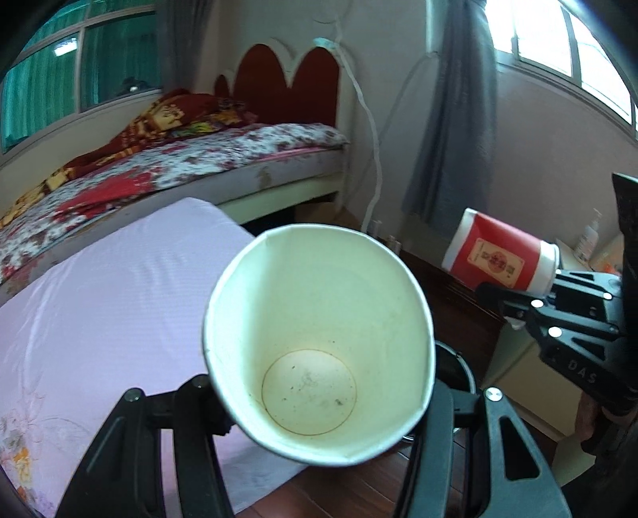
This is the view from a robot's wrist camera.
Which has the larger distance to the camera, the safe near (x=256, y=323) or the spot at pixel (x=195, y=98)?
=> I can't answer that: there isn't a safe in the photo.
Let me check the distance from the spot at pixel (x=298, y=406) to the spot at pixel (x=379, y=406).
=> I get 4.4 cm.
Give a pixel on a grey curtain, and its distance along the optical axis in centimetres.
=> (x=459, y=120), 50.5 cm
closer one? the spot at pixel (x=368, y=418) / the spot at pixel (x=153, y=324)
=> The spot at pixel (x=368, y=418) is closer to the camera.
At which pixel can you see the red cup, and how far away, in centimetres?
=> (x=499, y=259), 12.6 cm
